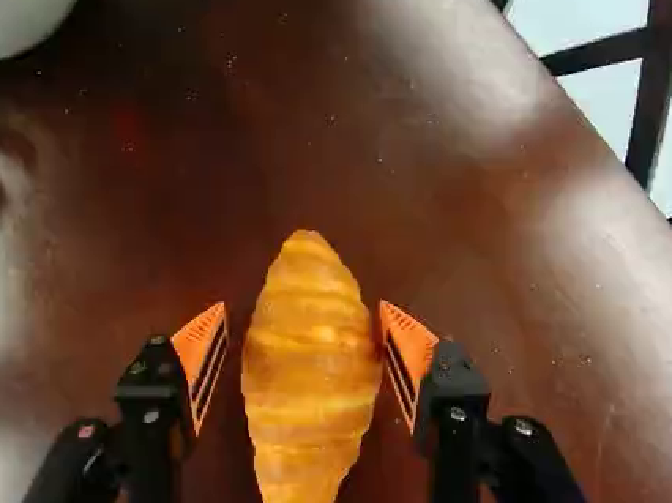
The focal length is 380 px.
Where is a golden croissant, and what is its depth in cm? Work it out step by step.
Pixel: (309, 366)
Endpoints: (242, 385), (377, 385)
Size in pixels = 377 - 242 = 135 px
Real size ≈ 6.1 cm
Distance = focal length · real size / size in pixels = 380 · 6.1 / 135 = 17.2 cm
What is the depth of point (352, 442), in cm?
16.6
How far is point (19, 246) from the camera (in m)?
0.249
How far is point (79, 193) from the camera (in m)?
0.256
